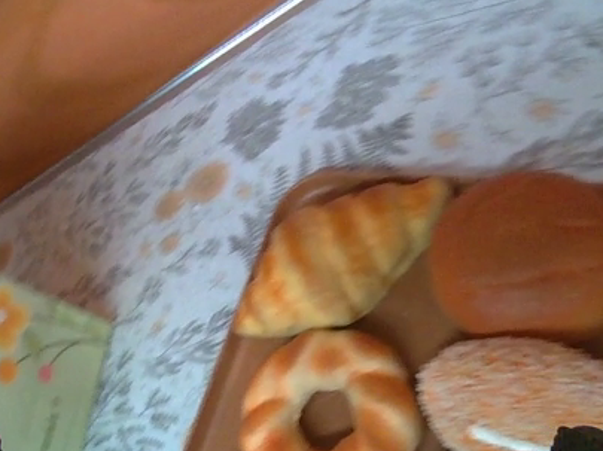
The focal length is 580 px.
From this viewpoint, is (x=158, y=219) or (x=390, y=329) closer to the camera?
(x=390, y=329)

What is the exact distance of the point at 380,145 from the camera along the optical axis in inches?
15.79

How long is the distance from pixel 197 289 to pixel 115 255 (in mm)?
105

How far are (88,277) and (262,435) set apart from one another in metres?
0.251

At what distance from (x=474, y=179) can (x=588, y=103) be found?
0.246ft

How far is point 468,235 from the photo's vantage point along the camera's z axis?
0.932 ft

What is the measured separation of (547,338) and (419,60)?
230mm

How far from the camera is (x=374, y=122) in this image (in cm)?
41.3

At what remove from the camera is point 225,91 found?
510 mm

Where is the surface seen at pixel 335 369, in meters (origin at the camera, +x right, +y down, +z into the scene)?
(0.018, 0.077, 0.308)

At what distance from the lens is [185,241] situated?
1.476 ft

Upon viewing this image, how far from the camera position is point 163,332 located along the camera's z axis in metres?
0.419

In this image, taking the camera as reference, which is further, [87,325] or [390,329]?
[87,325]

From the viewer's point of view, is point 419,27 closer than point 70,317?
No

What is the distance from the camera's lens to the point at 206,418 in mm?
357

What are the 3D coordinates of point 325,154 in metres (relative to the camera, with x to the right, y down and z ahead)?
(0.016, -0.050, 0.422)

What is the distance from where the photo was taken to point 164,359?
0.406 m

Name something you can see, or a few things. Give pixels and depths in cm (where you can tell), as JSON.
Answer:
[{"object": "ring-shaped bread", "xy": [331, 426]}, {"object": "croissant", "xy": [341, 255], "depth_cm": 31.9}]
